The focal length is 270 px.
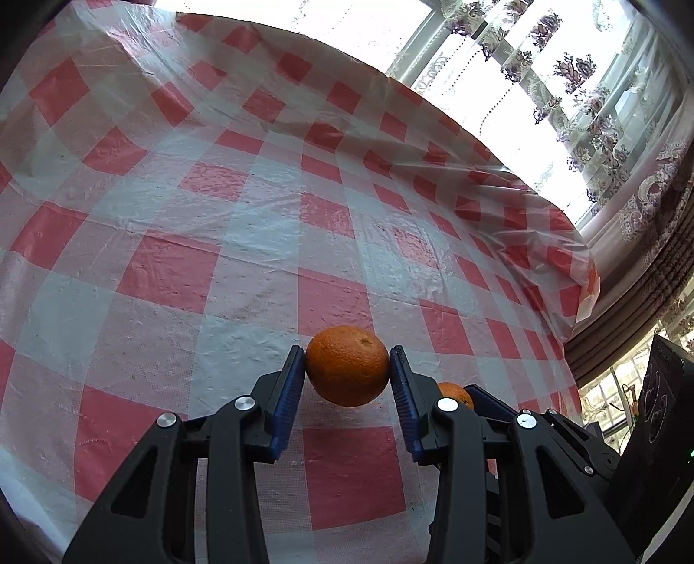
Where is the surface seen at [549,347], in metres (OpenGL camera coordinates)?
(0.355, -0.104, -0.365)

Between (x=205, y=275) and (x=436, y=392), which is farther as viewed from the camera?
(x=205, y=275)

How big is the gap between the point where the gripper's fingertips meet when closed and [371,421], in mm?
46

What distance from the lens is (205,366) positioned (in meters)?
0.115

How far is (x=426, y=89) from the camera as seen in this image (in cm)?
49.6

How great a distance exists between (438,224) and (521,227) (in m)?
0.235

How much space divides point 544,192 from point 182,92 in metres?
1.035

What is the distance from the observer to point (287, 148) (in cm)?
32.2

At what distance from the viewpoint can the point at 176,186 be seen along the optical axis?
178 millimetres

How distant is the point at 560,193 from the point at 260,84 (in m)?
1.012

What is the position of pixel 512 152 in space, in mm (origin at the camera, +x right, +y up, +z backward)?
(480, 398, -602)

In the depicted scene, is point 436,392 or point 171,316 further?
point 171,316

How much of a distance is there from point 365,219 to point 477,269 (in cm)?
20.5

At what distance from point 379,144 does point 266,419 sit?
48.1cm

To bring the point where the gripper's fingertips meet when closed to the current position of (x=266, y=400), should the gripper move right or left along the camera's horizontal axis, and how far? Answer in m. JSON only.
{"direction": "left", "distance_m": 0.027}

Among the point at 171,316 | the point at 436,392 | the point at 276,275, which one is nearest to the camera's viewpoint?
the point at 436,392

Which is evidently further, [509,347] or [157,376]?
[509,347]

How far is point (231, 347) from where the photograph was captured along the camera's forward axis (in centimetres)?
12.9

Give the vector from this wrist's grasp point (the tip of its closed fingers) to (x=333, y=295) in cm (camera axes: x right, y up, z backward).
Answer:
(-1.0, 3.0, -6.0)

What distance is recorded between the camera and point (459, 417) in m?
0.070

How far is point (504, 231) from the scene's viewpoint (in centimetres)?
49.9

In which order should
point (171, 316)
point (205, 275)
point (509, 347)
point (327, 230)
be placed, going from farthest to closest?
point (509, 347), point (327, 230), point (205, 275), point (171, 316)

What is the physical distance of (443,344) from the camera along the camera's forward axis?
0.217 m

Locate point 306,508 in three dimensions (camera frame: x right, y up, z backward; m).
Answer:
(-0.020, -0.103, -0.093)

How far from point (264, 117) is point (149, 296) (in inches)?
13.09

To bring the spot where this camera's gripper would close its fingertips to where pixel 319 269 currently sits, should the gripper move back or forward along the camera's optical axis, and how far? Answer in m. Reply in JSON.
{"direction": "forward", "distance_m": 0.070}

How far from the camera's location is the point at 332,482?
0.107 metres
